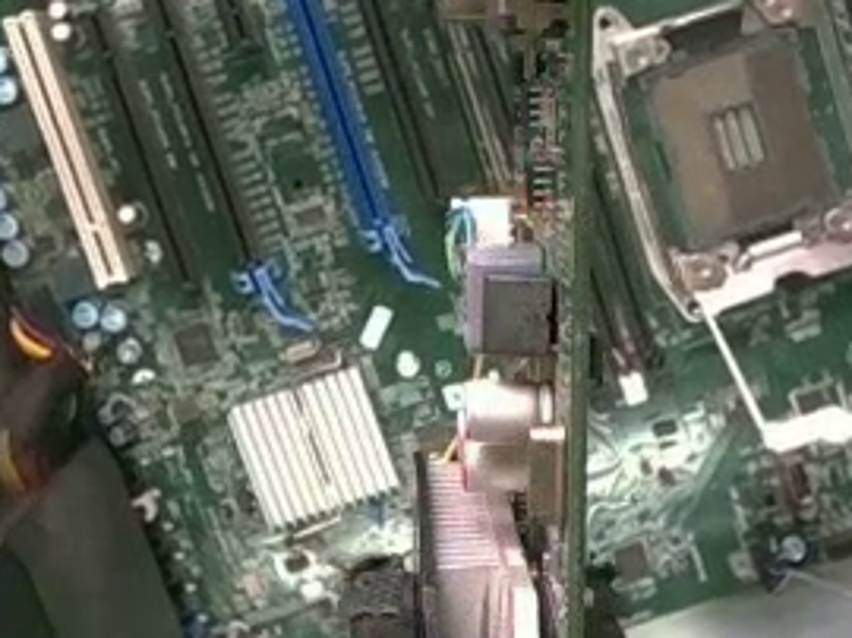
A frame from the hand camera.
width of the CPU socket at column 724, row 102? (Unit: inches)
About 3.0 inches.

